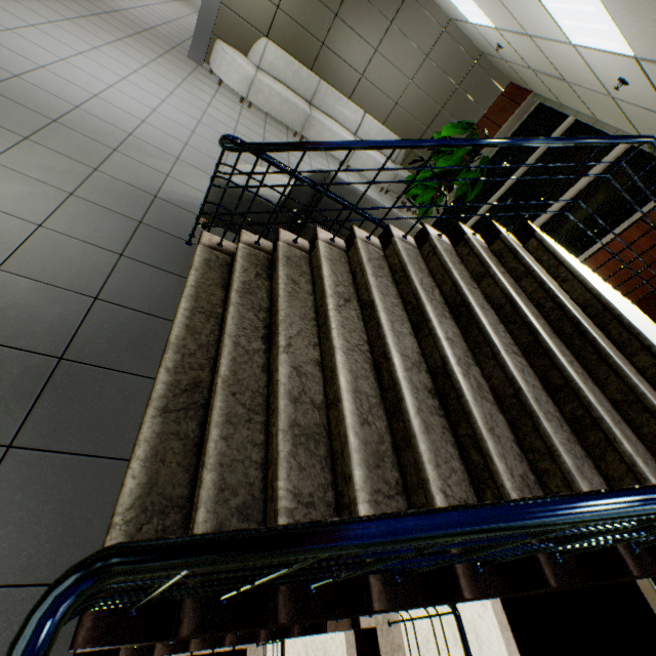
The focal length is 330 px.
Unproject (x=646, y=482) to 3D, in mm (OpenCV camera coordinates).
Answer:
(1463, 709, 1508)

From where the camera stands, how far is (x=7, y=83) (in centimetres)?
305

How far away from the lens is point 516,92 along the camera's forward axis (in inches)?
285

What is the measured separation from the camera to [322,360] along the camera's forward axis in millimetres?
2148

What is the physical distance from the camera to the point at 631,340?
2.21m

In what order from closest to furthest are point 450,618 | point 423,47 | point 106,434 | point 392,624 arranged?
point 106,434 → point 392,624 → point 450,618 → point 423,47

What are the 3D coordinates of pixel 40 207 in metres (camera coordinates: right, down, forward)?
(-2.07, -0.87, 2.37)

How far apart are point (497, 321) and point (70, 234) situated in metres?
3.15

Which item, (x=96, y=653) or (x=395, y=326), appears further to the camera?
(x=395, y=326)

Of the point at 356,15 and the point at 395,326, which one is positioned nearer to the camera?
the point at 395,326

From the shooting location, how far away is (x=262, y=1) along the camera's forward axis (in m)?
6.16

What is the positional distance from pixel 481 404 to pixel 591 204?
538 centimetres

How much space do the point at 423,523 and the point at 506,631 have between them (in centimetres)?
541

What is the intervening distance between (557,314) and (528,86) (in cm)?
690

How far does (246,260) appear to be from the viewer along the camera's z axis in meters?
2.70

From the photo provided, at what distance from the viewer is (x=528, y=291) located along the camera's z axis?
2.64 meters

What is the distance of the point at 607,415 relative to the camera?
177cm

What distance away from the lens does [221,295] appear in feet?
8.34

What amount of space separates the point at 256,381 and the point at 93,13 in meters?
7.27

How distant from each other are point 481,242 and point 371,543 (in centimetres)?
304

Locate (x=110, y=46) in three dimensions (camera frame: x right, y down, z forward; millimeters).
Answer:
(-3237, -4182, 4875)

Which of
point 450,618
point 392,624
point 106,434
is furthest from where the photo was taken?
point 450,618

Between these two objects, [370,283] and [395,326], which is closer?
[395,326]
